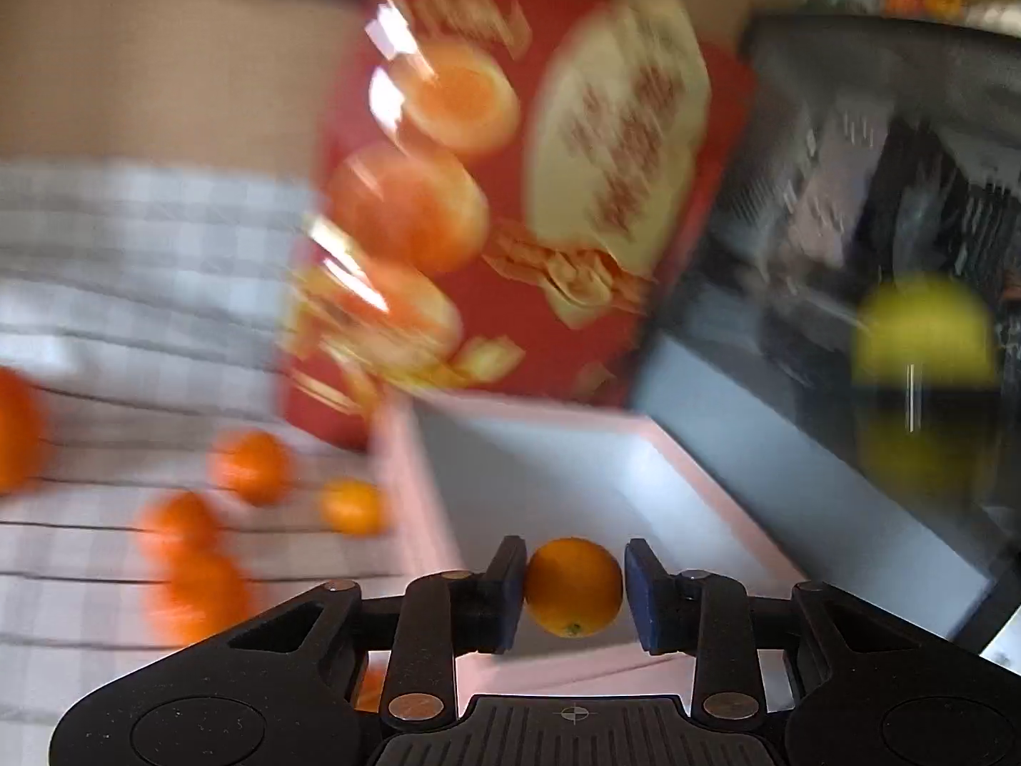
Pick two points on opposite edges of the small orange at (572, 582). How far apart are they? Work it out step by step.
Physical span ~ 2.6 cm
Edges: (572, 537), (572, 637)
Span in the image = 637 - 537 = 100 px
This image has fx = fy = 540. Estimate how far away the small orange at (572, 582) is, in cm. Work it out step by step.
Distance from the camera = focal length * physical span / span in the image = 540 * 2.6 / 100 = 14.0 cm
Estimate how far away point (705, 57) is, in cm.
29.9
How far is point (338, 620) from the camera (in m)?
0.08
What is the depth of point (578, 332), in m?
0.35
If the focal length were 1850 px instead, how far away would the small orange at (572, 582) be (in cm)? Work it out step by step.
Distance from the camera = focal length * physical span / span in the image = 1850 * 2.6 / 100 = 48.1 cm
